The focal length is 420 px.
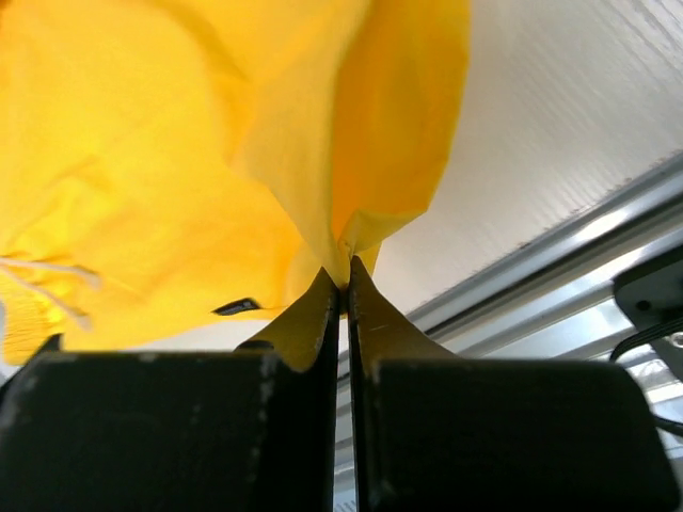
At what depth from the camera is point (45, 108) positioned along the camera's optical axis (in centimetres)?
28.4

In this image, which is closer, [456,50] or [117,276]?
[456,50]

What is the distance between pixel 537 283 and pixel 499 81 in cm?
11.7

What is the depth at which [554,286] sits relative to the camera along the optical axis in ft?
0.77

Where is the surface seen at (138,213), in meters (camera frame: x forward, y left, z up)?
(0.309, 0.162, 0.031)

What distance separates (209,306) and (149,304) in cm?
6.1

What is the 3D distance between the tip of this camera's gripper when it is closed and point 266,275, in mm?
166

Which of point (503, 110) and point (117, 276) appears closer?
point (503, 110)

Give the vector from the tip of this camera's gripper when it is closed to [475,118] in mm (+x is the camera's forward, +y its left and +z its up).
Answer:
(76, -71, 92)

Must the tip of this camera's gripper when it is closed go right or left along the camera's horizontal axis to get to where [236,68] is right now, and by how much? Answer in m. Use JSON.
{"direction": "left", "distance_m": 0.065}

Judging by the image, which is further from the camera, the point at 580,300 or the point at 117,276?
the point at 117,276

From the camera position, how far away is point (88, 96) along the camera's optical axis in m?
0.28

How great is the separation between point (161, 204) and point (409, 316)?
0.20m

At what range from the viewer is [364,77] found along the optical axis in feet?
0.69

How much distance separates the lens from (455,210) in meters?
0.25

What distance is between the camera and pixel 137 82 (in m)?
0.26

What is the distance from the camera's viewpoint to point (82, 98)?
0.28 meters

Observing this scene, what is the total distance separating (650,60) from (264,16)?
191mm

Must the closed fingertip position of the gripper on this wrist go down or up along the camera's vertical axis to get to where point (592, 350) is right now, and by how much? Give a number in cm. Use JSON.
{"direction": "down", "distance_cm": 4.0}

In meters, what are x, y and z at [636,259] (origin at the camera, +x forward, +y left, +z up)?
(0.211, -0.151, -0.003)

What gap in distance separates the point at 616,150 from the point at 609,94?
0.092 ft

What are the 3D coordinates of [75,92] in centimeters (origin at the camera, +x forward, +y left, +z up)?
(27.6, 19.0, 11.2)

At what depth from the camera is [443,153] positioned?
9.22 inches

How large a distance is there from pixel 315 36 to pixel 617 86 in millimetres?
153

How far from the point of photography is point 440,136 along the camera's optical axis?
0.23 m
